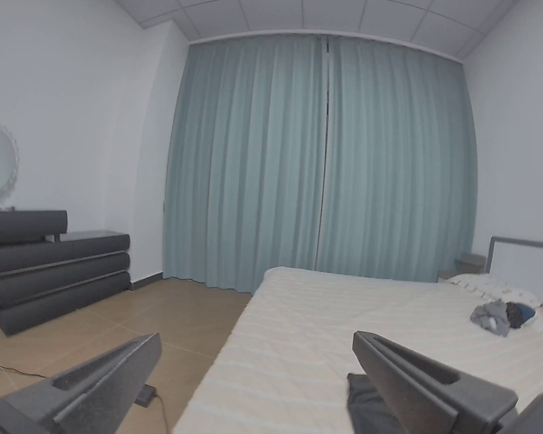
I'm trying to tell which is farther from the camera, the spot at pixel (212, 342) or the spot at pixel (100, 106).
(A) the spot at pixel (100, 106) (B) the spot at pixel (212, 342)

(A)

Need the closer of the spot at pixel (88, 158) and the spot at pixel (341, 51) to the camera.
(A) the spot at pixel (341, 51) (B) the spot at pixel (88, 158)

(B)

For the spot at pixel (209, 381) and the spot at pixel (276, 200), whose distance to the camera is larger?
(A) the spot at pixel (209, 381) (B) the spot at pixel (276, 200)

(B)

